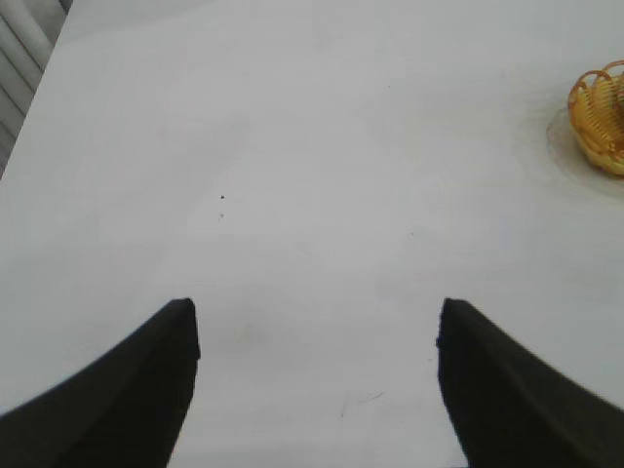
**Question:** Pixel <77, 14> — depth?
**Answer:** 60.9 cm

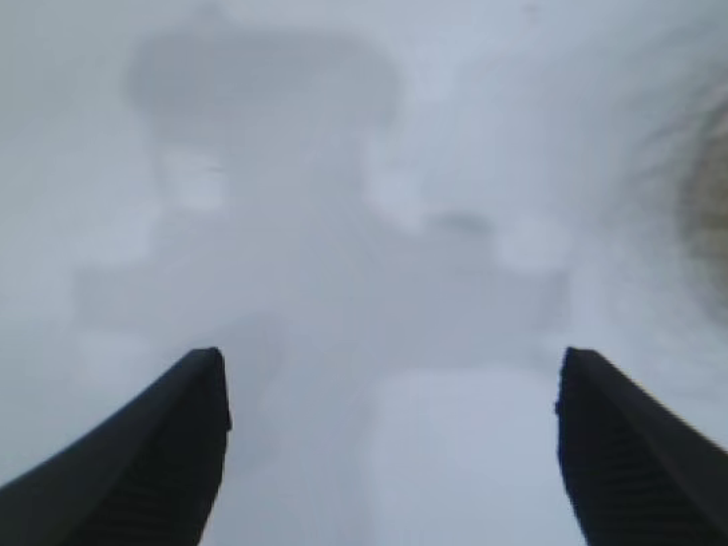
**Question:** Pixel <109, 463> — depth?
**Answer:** 8.5 cm

